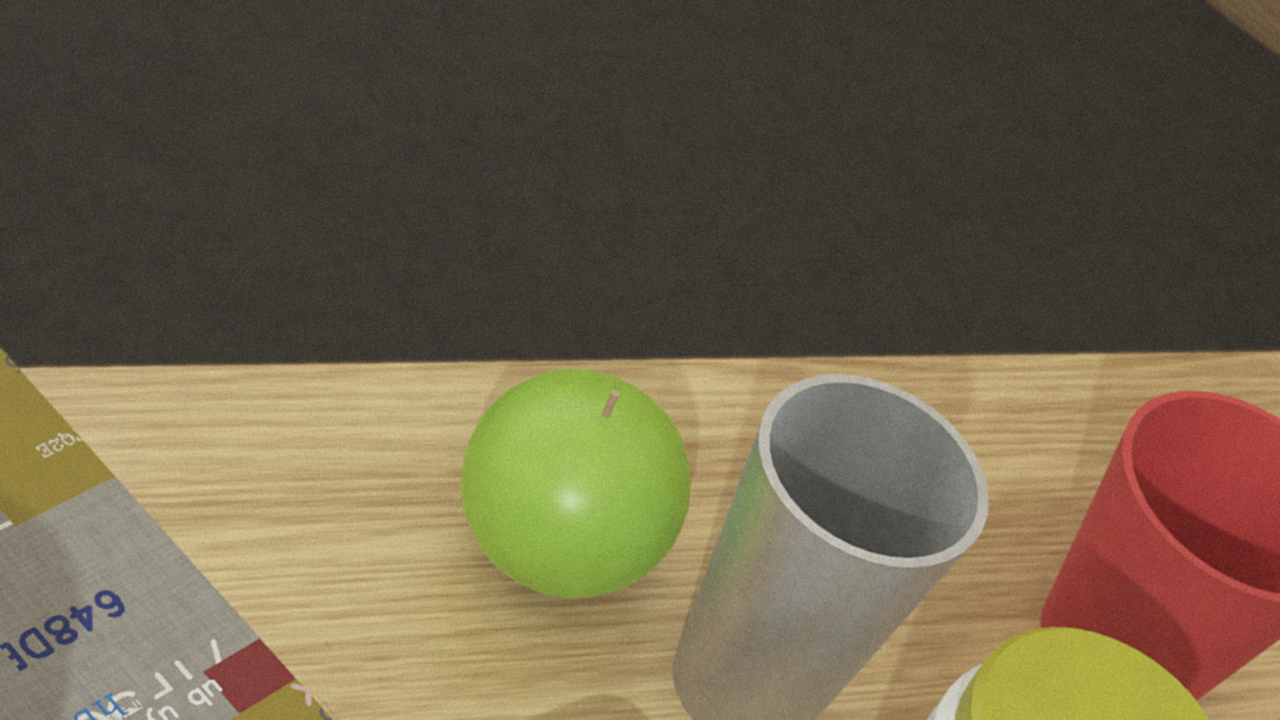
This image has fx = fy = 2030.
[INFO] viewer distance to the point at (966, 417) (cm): 74
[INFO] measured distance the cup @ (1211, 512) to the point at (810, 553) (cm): 20
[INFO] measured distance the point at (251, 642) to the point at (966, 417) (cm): 29
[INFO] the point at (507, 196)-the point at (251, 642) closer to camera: point at (251, 642)
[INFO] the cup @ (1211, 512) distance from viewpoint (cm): 68
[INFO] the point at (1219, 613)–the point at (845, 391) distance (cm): 14
